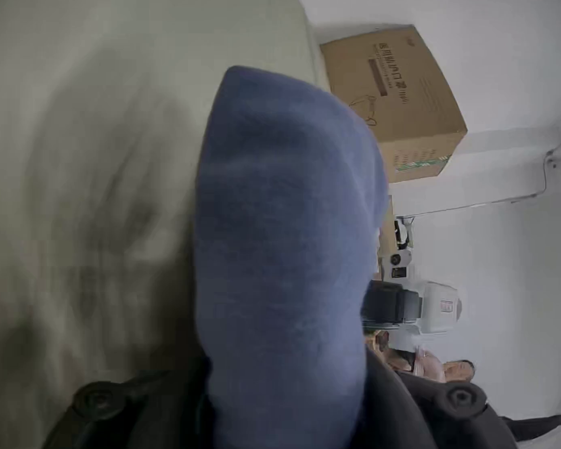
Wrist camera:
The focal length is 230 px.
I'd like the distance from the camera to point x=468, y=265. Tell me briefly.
The depth is 248.9 cm.
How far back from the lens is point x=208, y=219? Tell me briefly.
I'd say 6.2 cm.
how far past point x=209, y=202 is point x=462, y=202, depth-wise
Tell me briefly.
It's 254.3 cm deeper.
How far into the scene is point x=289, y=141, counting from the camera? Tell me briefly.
Somewhere near 6.0 cm.
